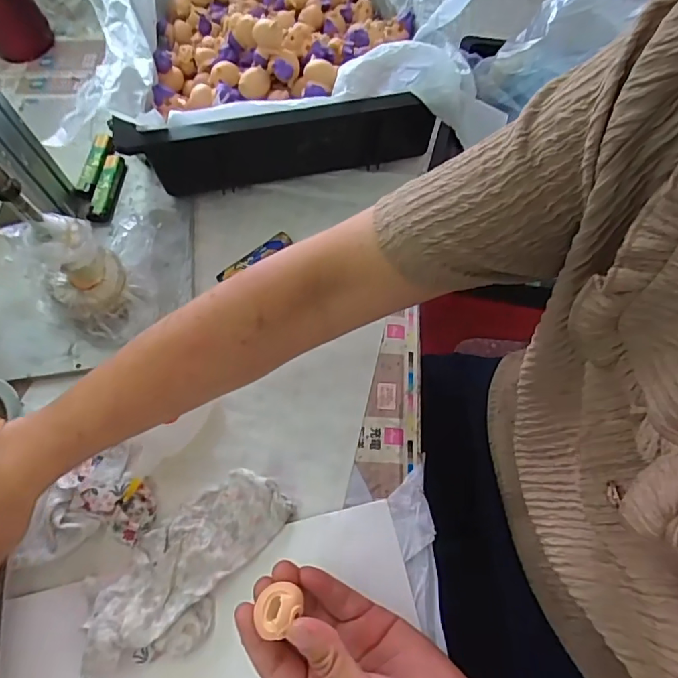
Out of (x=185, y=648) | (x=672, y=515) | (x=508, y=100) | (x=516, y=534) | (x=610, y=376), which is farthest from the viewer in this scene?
(x=508, y=100)

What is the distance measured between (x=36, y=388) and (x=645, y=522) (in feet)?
1.517

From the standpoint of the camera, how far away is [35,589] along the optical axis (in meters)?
0.378

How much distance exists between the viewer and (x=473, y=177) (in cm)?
26.0

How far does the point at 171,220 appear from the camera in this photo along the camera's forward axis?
0.512 metres

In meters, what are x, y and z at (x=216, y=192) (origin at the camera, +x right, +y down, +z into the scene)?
(-0.126, -0.151, 0.520)

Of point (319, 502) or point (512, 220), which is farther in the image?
point (319, 502)

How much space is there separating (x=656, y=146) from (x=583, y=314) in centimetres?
7.9

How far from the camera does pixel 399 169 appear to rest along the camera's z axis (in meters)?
0.529

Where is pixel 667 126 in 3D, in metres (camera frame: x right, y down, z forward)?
(0.134, -0.087, 0.207)

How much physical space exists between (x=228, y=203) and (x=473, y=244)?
1.089ft

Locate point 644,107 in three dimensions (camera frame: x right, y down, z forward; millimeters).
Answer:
(124, -94, 206)

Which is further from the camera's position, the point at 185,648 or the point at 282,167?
the point at 282,167

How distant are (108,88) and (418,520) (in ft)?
1.359

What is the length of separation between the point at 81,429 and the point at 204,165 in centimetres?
28.0

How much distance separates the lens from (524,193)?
247mm

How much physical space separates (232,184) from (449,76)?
230 millimetres

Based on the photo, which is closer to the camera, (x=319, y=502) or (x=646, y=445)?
(x=646, y=445)

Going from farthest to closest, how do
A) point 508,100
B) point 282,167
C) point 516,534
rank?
1. point 508,100
2. point 282,167
3. point 516,534

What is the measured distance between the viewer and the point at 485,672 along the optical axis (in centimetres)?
50.0

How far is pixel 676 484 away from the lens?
220mm

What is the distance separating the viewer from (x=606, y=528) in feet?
0.977

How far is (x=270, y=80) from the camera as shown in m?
0.472
